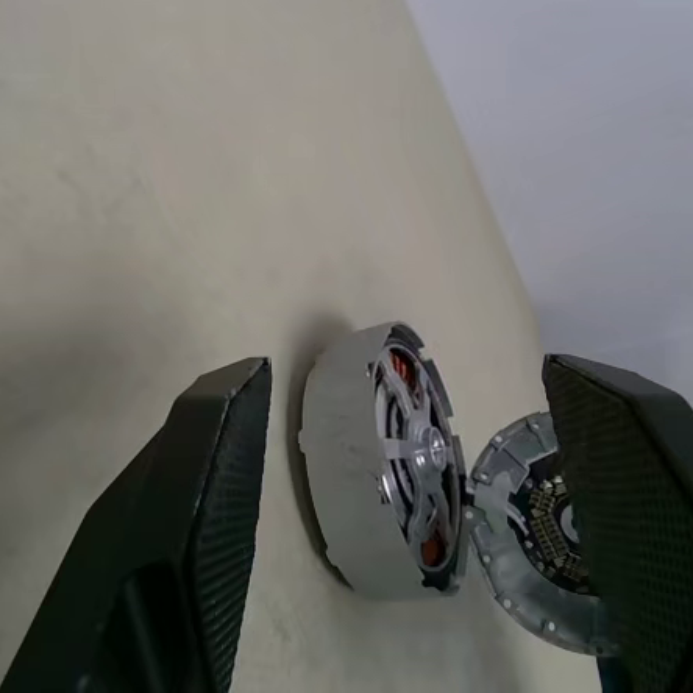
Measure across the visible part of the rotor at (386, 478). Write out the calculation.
True size ≈ 8.7 cm
Opposite edges: (355, 331), (412, 596)
Apparent size = √((412 - 355)² + (596 - 331)²) = 271 px
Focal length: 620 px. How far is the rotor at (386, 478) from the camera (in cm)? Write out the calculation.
Depth = focal length · true size / apparent size = 620 · 8.7 / 271 = 19.9 cm
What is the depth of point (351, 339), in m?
0.214
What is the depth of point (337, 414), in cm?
18.8
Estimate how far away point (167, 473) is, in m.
0.069
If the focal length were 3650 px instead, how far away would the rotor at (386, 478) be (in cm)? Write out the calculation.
Depth = focal length · true size / apparent size = 3650 · 8.7 / 271 = 117.2 cm
